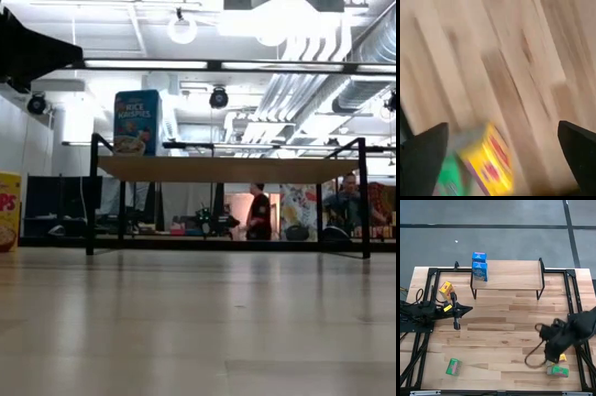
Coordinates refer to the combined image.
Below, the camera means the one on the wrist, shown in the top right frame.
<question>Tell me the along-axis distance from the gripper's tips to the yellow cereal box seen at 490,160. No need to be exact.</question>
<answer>Still 9 cm.</answer>
